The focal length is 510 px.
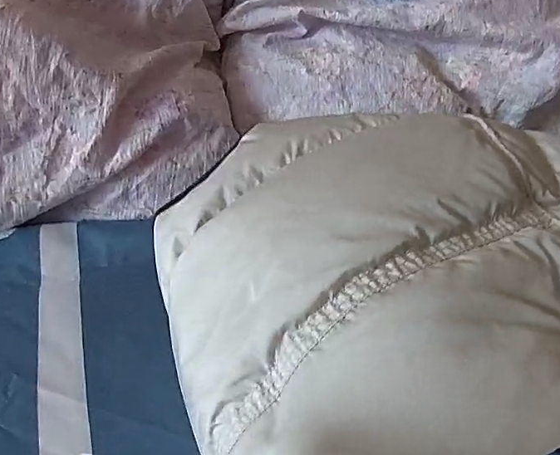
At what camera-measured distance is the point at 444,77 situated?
403mm

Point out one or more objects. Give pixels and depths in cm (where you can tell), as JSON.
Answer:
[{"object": "puffy jacket", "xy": [460, 369]}, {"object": "quilt", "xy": [12, 52], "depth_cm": 29.6}]

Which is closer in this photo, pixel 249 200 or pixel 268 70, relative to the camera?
pixel 249 200

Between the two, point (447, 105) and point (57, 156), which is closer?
point (57, 156)

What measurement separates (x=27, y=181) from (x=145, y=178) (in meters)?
0.086

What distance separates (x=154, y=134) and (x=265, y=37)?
127 millimetres

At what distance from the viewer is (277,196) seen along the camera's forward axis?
216 millimetres

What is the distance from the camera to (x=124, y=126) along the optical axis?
33.8cm

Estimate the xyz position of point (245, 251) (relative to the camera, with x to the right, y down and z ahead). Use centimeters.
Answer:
(-1.4, 1.0, 20.3)

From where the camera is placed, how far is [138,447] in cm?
22.7

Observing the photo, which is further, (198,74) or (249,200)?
(198,74)

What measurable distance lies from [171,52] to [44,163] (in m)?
0.121

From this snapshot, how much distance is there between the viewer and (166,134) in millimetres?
348

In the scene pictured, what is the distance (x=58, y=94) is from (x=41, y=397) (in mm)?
192

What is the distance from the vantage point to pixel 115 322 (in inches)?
11.67

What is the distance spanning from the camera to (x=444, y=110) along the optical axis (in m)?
0.390

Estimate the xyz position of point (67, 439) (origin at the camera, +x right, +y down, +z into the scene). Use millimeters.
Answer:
(-109, 102, 226)

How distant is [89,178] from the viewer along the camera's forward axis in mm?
335
